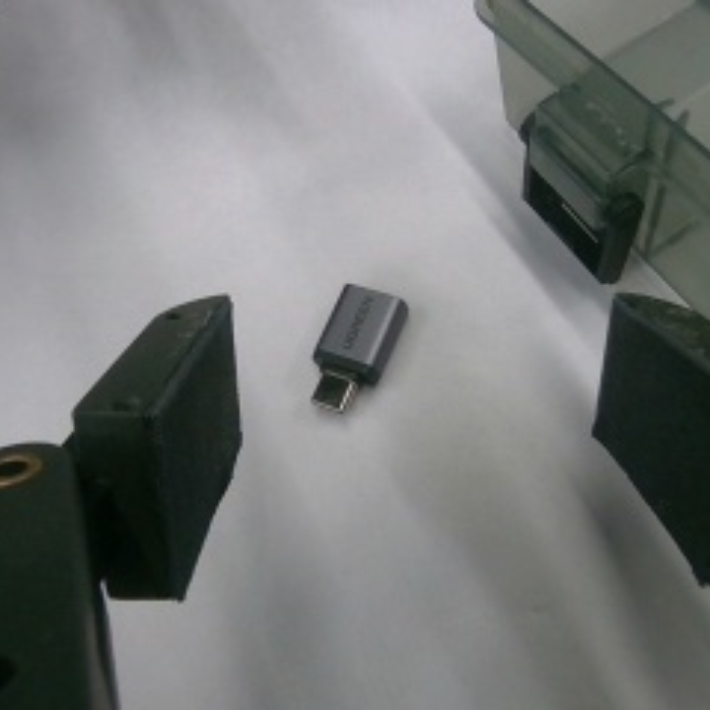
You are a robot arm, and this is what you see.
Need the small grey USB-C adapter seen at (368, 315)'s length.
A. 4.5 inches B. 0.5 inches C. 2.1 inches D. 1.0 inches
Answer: D.
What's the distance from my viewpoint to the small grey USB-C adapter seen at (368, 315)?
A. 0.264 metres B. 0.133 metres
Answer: B.
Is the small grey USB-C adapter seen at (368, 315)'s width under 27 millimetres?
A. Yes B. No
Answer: A.
